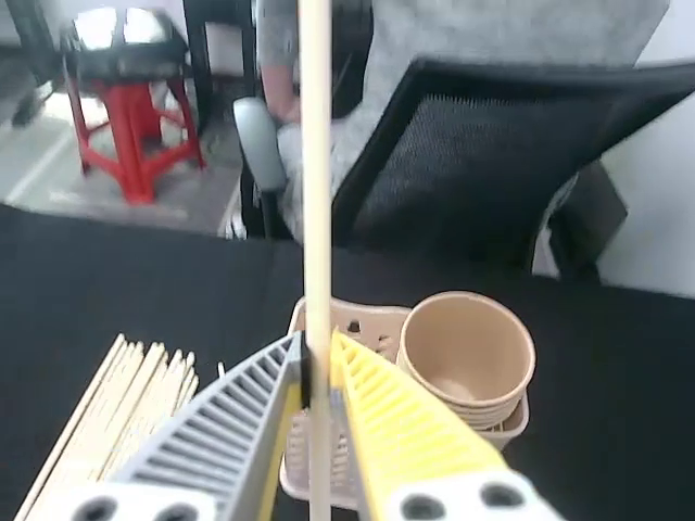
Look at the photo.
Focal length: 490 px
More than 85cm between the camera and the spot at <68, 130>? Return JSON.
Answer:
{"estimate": true}
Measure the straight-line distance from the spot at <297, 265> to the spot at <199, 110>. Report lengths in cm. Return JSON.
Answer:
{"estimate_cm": 163}
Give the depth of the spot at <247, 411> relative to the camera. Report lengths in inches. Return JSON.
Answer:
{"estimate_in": 4}
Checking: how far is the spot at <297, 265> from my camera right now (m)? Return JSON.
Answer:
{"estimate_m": 0.58}
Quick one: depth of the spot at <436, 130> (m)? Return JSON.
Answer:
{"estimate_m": 0.57}
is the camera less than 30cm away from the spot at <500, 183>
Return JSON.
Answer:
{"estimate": false}
